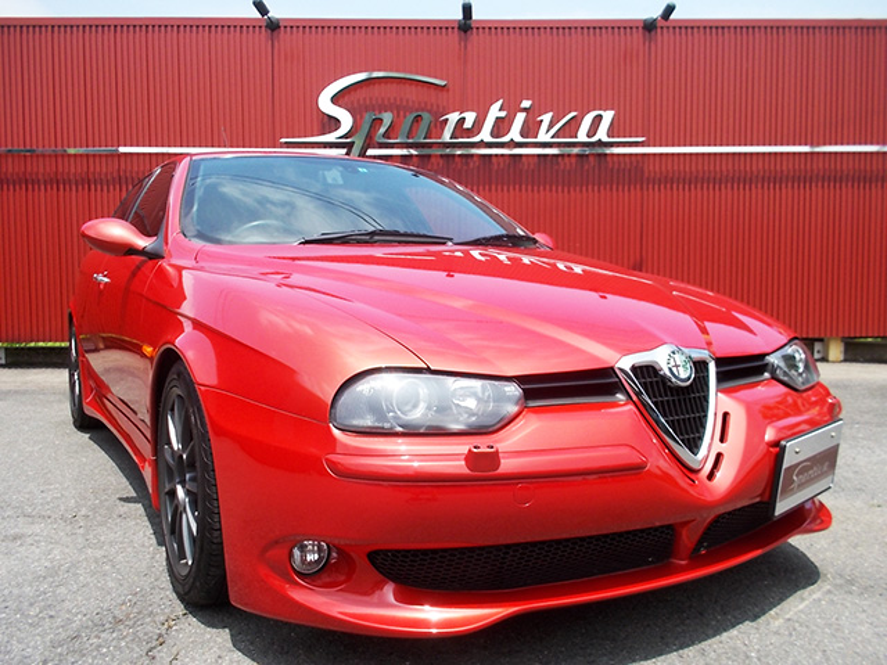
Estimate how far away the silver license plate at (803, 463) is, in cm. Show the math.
Edges: (841, 420), (774, 517)
Real size ≈ 27.2 cm
Size in the image = √((841 − 774)² + (517 − 420)²) = 118 px
Focal length ≈ 740 px
Depth = focal length × real size / size in the image = 740 × 27.2 / 118 = 170.6 cm
